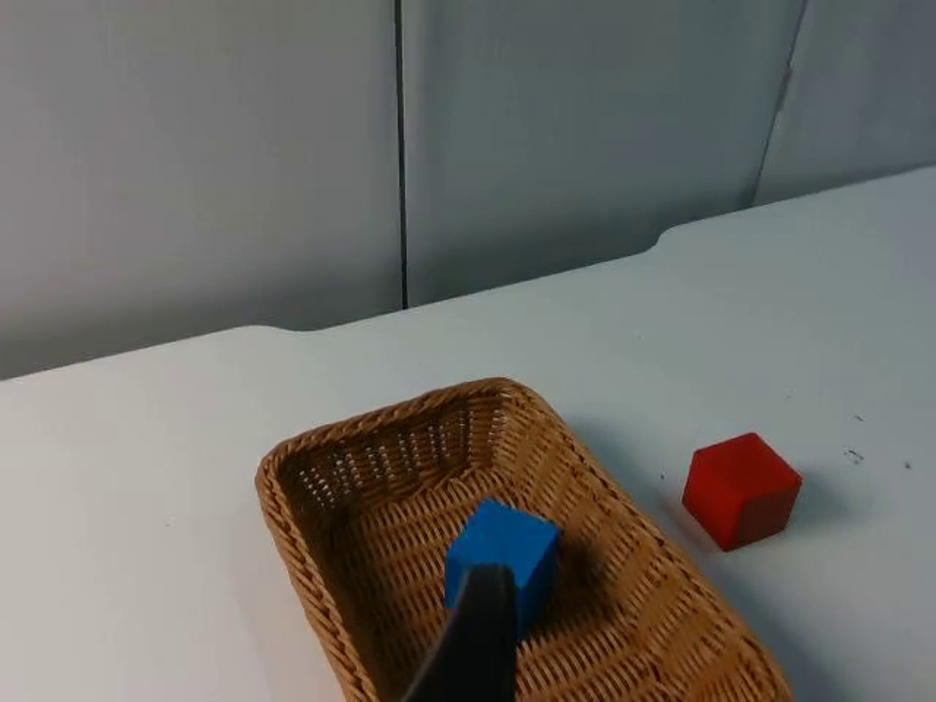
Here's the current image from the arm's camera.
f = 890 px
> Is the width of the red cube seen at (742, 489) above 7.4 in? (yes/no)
no
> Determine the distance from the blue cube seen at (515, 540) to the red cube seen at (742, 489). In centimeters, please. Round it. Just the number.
16
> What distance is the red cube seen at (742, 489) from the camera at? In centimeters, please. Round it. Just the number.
57
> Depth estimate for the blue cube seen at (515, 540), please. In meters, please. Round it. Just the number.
0.51
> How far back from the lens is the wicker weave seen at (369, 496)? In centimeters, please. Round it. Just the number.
60
